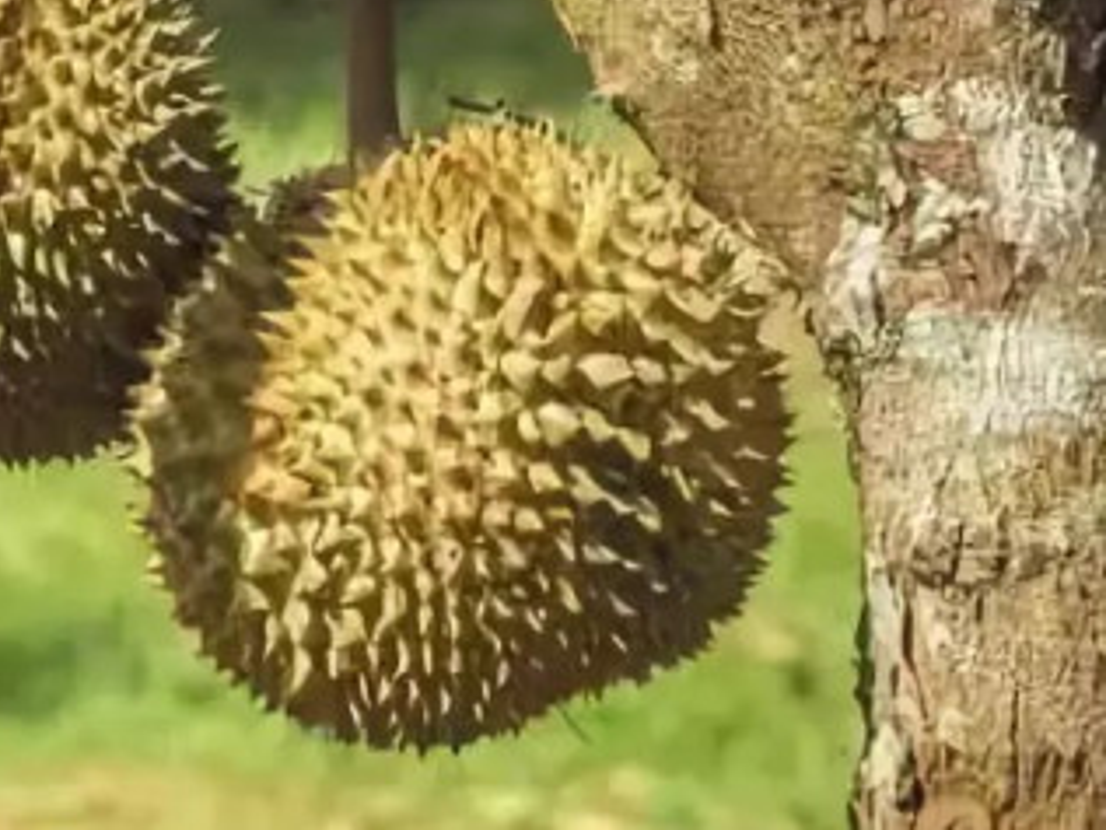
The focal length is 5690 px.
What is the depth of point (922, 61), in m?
1.571
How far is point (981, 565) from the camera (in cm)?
155.1
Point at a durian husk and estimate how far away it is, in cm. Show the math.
Position in the image: (463, 439)
Opposite edges: (169, 586), (778, 278)
Size in the image = sqrt((778 - 169)^2 + (586 - 278)^2) = 682 px
Physical size: about 21.4 cm
Distance = focal length * physical size / size in the image = 5690 * 21.4 / 682 = 178.5 cm
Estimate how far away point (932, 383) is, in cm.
156.2
